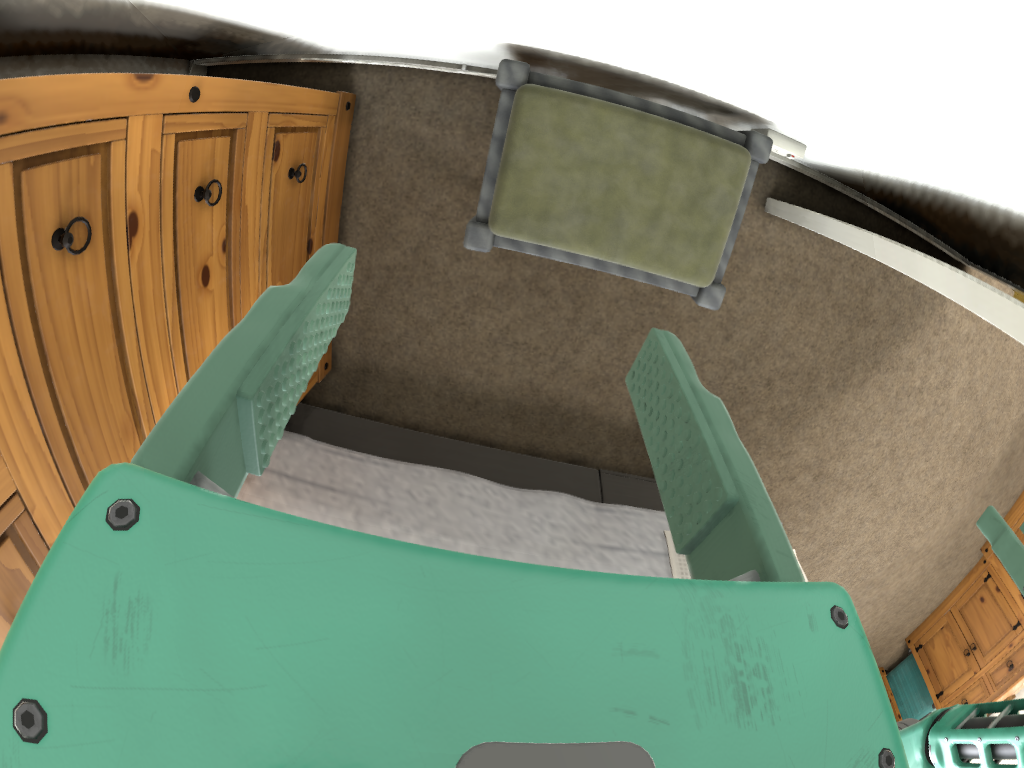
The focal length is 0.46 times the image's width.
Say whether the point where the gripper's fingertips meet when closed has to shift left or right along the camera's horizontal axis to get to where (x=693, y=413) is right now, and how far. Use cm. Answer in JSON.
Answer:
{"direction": "right", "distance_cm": 4.8}

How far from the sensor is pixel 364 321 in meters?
1.269

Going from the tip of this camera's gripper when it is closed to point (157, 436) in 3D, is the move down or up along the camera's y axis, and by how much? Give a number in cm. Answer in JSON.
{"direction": "down", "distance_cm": 3.0}

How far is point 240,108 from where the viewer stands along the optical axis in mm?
580

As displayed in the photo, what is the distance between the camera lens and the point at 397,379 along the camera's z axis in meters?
1.350

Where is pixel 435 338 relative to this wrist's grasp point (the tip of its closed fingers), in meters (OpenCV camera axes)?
(-0.206, -0.103, 1.134)

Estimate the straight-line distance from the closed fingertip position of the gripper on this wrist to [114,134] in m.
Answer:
0.569

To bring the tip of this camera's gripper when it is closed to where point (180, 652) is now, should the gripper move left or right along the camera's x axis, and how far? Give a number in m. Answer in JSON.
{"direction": "left", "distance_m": 0.026}

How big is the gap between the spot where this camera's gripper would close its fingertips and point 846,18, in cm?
31.1

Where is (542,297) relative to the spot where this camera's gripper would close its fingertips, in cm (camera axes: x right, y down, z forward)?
(8.2, -20.1, 105.7)

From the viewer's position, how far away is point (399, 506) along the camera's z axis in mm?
1047

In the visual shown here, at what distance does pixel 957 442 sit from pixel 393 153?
89.16 inches

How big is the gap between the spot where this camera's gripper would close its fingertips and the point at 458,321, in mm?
1124

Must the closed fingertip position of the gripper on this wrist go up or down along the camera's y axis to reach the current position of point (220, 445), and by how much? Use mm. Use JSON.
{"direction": "down", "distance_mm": 32}

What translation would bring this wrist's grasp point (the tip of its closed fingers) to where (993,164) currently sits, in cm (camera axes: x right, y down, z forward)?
(47.3, -19.2, 10.6)

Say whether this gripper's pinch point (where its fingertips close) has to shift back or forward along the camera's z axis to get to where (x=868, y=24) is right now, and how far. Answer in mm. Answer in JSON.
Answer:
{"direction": "forward", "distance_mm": 33}

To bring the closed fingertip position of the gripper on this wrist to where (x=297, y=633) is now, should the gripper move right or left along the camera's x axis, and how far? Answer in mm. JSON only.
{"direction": "left", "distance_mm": 16}

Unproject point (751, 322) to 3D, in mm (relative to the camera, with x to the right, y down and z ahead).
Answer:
(659, -169, 1181)

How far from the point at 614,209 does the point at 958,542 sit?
2599mm

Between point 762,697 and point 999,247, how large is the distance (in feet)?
3.529
